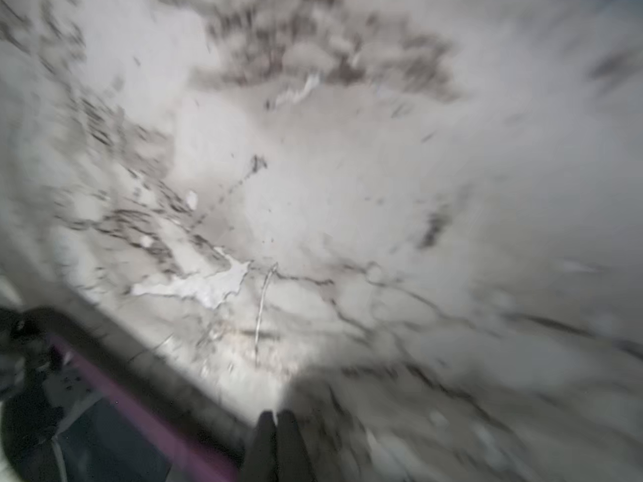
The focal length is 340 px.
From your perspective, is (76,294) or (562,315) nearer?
(562,315)

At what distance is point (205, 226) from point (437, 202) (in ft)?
0.214

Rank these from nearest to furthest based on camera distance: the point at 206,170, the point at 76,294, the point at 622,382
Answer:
the point at 622,382, the point at 206,170, the point at 76,294

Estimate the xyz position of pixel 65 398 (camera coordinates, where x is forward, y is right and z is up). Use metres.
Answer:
(0.113, -0.096, -0.055)

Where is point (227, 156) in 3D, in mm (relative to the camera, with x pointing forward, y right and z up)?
(95, -28, 23)

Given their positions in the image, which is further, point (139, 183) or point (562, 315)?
point (139, 183)

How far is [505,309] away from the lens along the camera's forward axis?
0.079 metres

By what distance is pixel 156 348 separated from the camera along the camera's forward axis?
4.35 inches

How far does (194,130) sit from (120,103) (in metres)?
0.033

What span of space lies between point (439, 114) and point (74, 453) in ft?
0.523

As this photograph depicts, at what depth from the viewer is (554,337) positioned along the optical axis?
7.7 centimetres

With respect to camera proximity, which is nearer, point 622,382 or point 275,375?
point 622,382

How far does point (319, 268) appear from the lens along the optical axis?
0.090 metres

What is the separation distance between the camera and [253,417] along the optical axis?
0.333 ft

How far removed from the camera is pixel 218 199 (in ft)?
0.320

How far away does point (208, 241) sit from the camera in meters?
0.100

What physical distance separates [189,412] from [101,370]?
0.035 meters

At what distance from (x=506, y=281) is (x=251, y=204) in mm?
65

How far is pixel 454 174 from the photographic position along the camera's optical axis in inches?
3.12

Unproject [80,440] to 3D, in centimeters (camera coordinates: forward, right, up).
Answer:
(11.2, -8.9, -6.9)

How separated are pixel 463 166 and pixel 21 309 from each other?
178 millimetres

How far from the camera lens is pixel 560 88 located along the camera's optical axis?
7.2 cm

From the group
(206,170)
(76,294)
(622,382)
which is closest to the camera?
(622,382)
